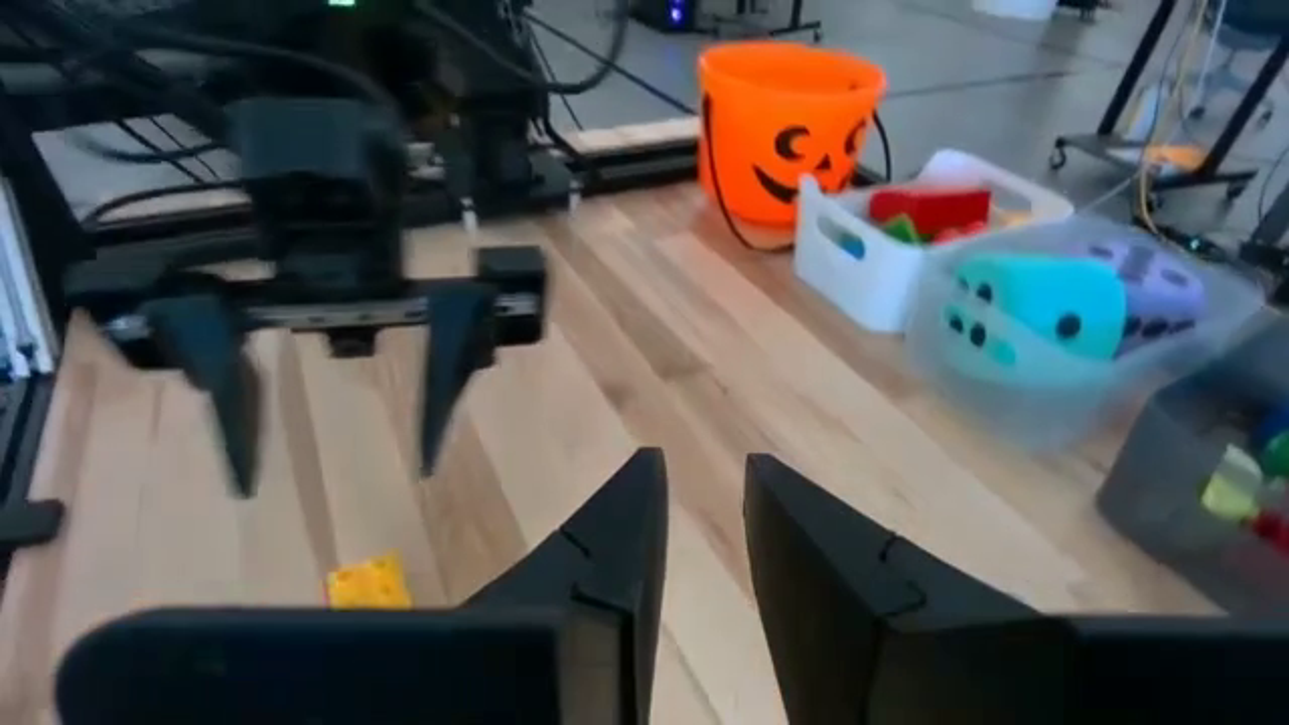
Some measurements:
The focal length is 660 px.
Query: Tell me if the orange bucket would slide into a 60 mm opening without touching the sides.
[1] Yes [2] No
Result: 2
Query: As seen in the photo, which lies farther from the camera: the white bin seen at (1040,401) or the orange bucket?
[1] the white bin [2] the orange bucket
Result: 2
